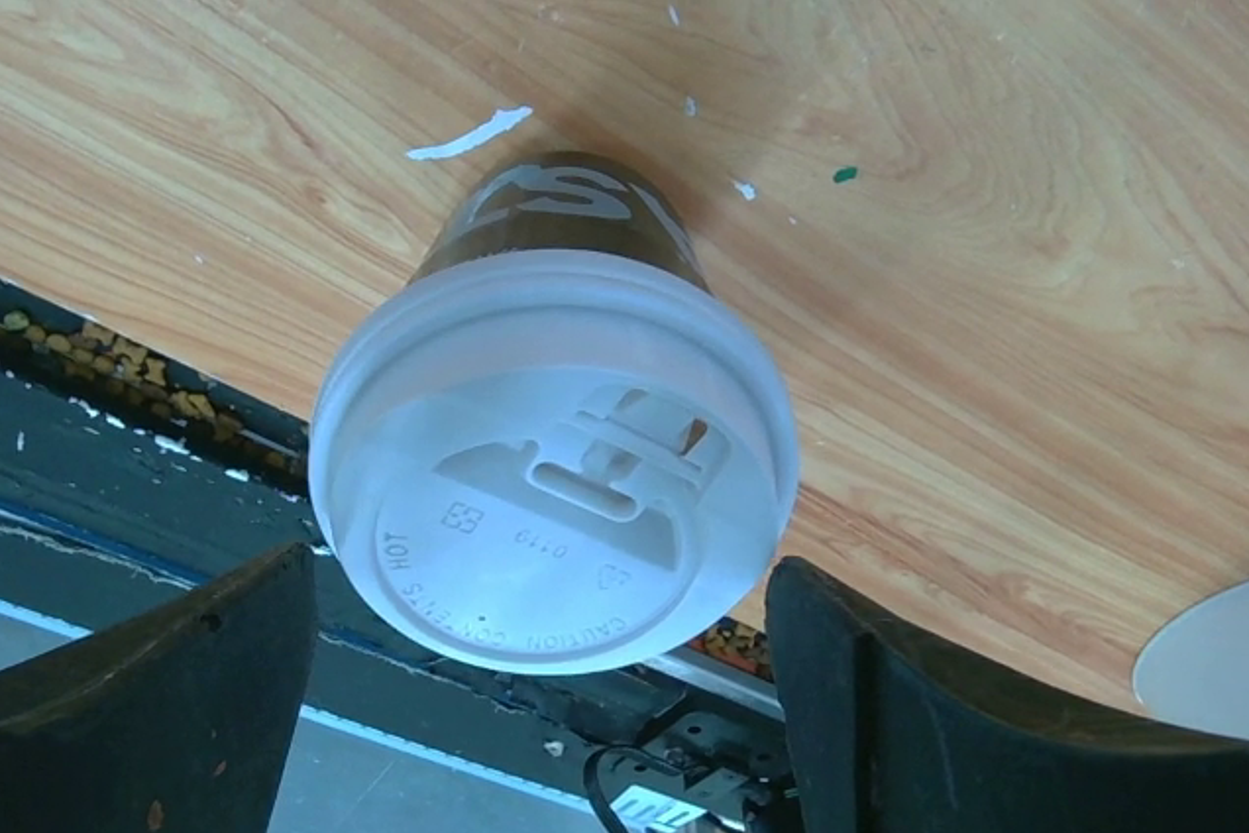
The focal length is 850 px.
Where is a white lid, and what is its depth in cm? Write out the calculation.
Position in the image: (554, 462)
Opposite edges: (311, 461), (798, 461)
Size in pixels = 798 - 311 = 487 px
True size: about 8.4 cm
Depth = focal length * true size / size in pixels = 850 * 8.4 / 487 = 14.7 cm
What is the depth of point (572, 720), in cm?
37.8
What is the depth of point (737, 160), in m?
0.21
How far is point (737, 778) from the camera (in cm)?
40.2
